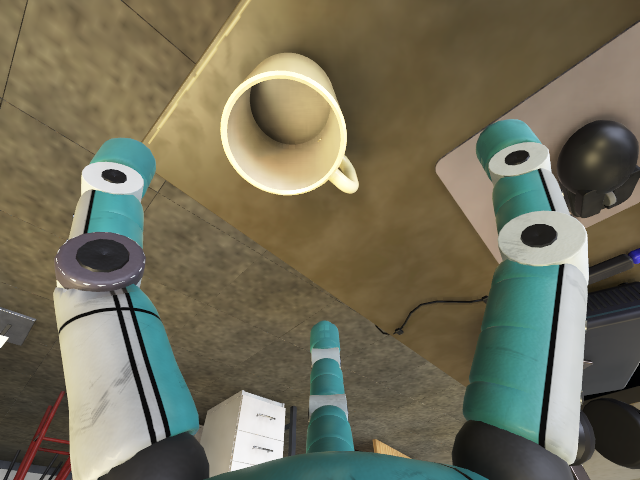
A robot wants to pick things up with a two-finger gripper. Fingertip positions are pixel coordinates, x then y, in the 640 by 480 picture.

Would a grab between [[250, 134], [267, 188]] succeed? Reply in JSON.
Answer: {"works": false, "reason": "finger_hits_object"}

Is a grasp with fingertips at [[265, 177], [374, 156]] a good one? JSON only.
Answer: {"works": false, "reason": "finger_hits_object"}

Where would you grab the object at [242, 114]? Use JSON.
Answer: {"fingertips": [[242, 73], [335, 126]]}

